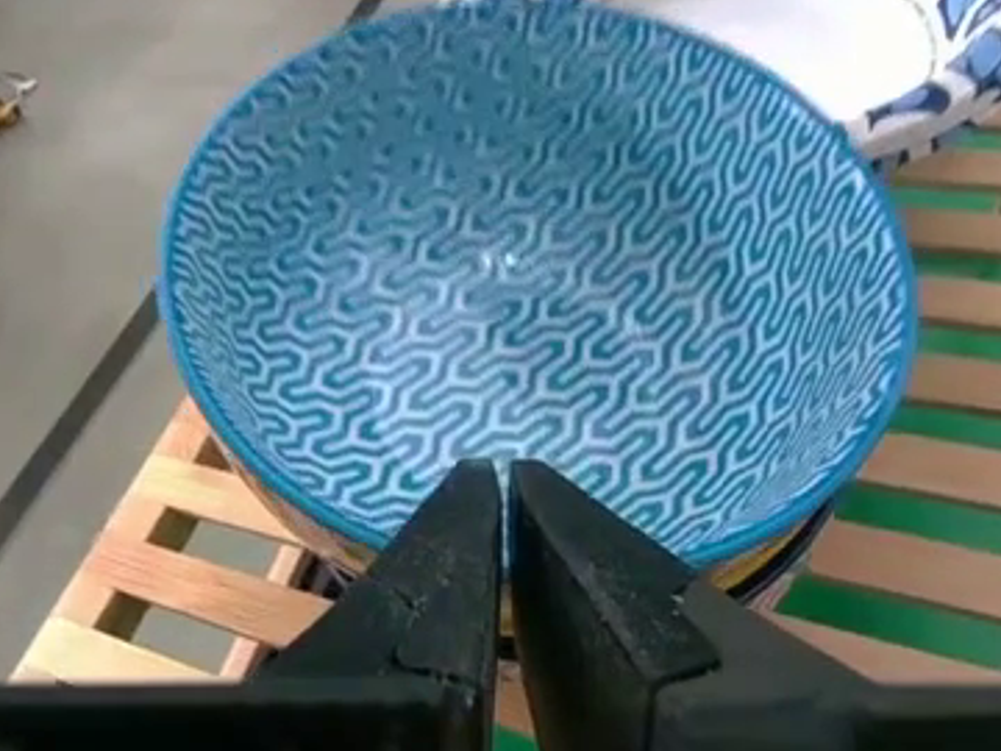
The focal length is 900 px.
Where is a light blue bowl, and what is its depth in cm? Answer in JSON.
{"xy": [538, 246], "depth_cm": 16.8}
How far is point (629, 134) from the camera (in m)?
0.17
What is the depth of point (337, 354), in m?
0.16
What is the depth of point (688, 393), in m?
0.15
